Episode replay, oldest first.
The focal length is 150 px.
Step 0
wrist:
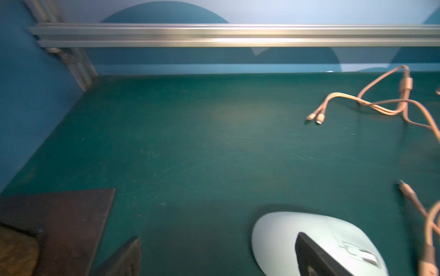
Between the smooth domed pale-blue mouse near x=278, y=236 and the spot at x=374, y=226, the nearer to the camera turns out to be the smooth domed pale-blue mouse near x=278, y=236.
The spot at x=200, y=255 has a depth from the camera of 14.9 centimetres.
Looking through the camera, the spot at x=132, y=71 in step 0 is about 36.2 centimetres away.
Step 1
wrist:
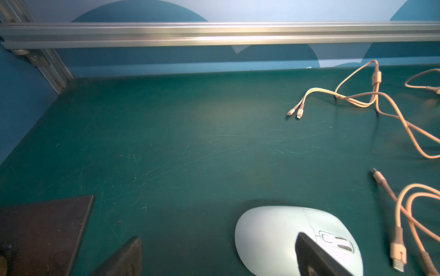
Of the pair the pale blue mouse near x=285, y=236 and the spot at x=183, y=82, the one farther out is the spot at x=183, y=82.
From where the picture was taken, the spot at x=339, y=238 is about 13.4 centimetres away.
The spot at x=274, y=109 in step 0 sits 28.6 centimetres from the camera.
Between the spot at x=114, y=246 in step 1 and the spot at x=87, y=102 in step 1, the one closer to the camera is the spot at x=114, y=246 in step 1.
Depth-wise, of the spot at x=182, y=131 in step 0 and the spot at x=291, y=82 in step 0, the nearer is the spot at x=182, y=131 in step 0.
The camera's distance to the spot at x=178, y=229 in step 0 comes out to 16.2 centimetres.
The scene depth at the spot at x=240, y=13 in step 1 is 31.7 centimetres.
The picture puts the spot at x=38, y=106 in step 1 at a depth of 27.8 centimetres.
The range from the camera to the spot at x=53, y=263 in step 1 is 14.1 centimetres.
